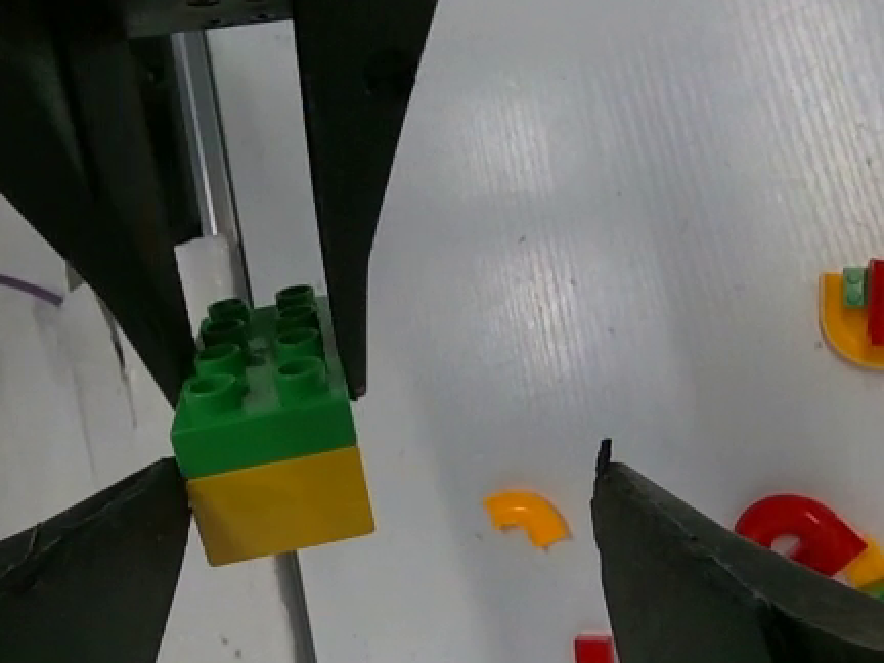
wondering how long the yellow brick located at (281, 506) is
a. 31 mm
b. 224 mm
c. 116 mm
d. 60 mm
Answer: a
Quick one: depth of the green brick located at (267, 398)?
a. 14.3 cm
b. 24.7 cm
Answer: a
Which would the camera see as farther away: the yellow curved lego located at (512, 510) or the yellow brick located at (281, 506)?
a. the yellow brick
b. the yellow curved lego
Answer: b
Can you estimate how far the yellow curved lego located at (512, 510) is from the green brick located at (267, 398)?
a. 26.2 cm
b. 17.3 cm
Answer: a
